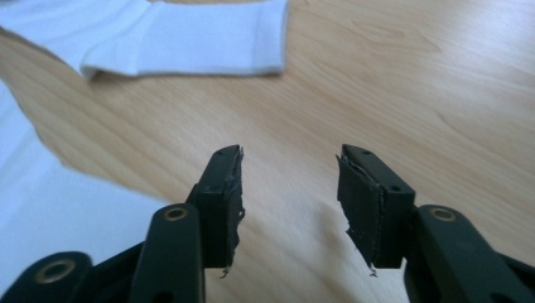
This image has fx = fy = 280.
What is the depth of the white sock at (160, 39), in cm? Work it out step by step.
True size ≈ 19.8 cm
Opposite edges: (25, 39), (284, 39)
Size in the image = 284 − 25 = 259 px
Depth = focal length × true size ÷ size in the image = 280 × 19.8 ÷ 259 = 21.4 cm
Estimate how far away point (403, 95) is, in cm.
16.4
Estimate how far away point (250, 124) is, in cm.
16.4
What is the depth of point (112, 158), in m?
0.162
